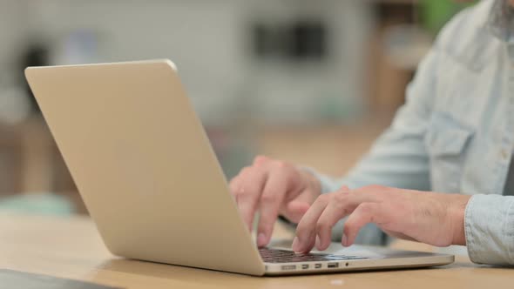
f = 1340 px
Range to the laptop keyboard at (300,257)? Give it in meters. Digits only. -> 1.46
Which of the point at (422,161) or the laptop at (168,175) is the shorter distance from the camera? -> laptop at (168,175)
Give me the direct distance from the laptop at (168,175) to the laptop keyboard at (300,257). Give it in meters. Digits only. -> 0.19
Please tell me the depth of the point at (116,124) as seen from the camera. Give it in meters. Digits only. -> 1.37
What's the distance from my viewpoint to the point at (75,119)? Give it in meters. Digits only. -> 1.43
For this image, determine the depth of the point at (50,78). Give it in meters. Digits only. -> 1.42
